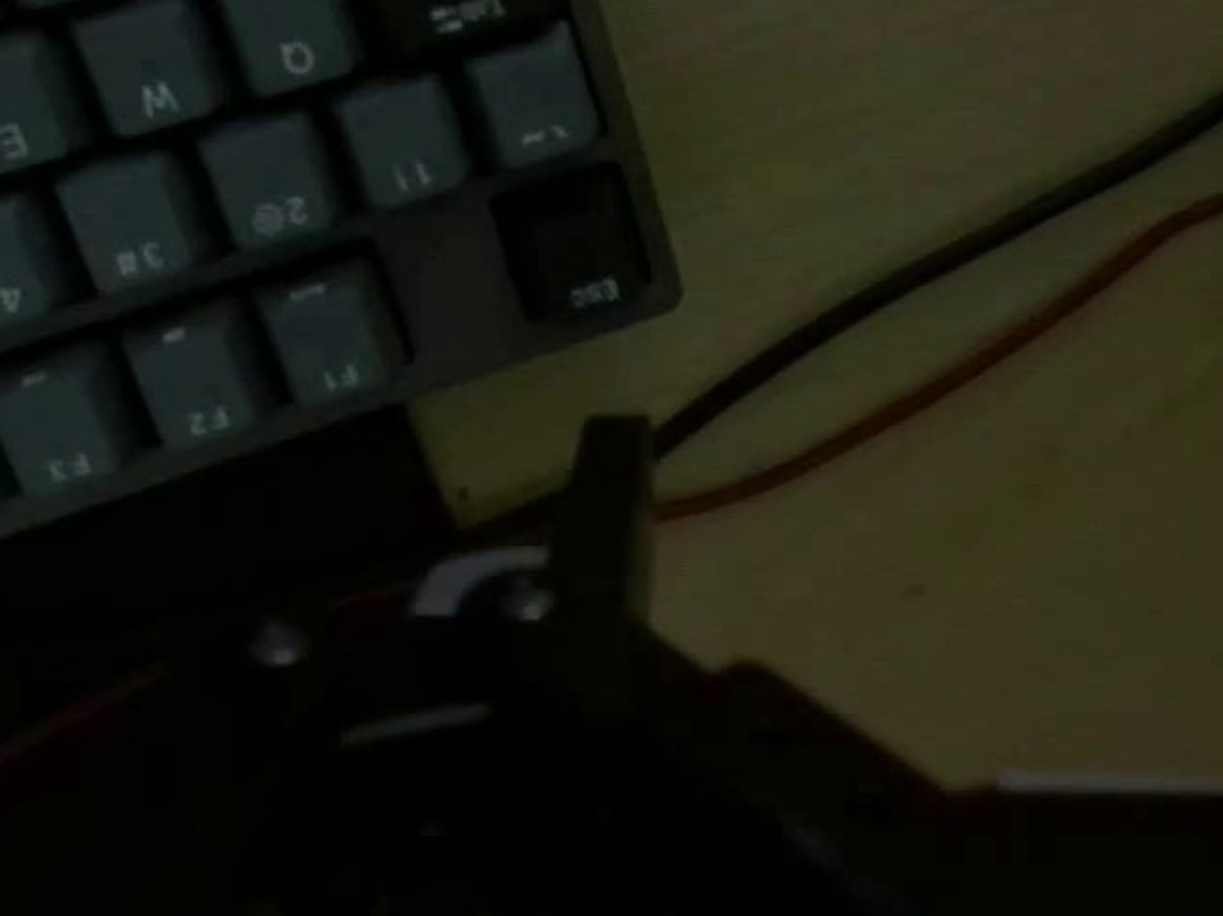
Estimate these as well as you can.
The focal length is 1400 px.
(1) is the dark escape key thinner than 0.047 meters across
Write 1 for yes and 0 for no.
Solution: 1
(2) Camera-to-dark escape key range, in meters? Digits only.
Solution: 0.213
